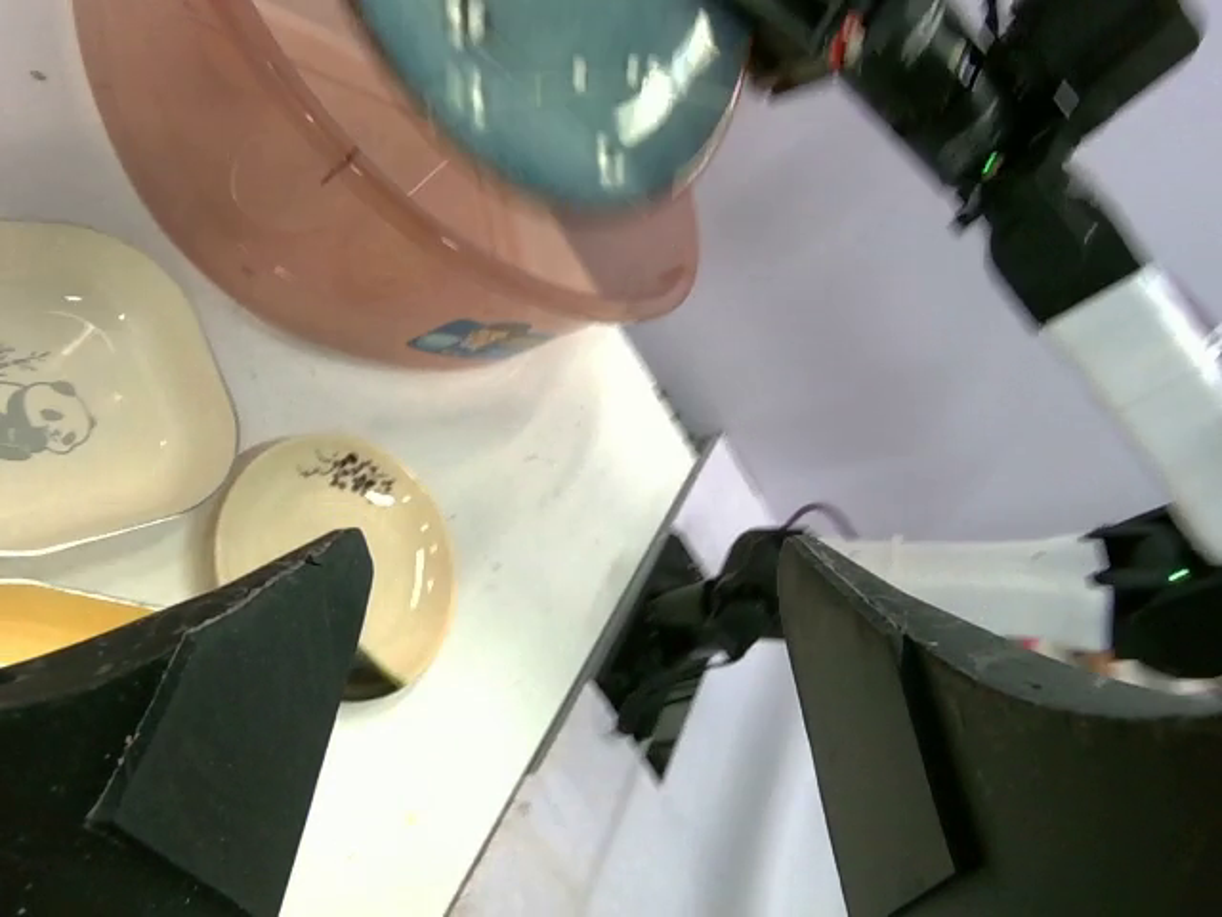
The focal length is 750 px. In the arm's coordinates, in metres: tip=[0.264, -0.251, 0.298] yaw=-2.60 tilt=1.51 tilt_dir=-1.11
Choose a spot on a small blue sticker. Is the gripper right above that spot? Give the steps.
Small blue sticker: pixel (461, 339)
Where the gripper would land: (58, 750)
Error right in the image ≈ 0.107 m
Error up in the image ≈ 0.250 m
Image right, in the arm's axes = (cos(yaw), sin(yaw)) = (cos(-2.60), sin(-2.60)) = (-0.857, -0.516)
Image up, in the arm's axes = (-sin(yaw), cos(yaw)) = (0.516, -0.857)
Move = error right · image right + error up · image up = 0.107 · (-0.857, -0.516) + 0.250 · (0.516, -0.857) = (0.037, -0.269) m
New position = tip + move = (0.264, -0.251) + (0.037, -0.269) = (0.301, -0.520) m
Length of the move = √(0.037² + (-0.269)²) = 0.272 m
Lined up (within 0.02 m)? 0.272 ≥ 0.02, so no
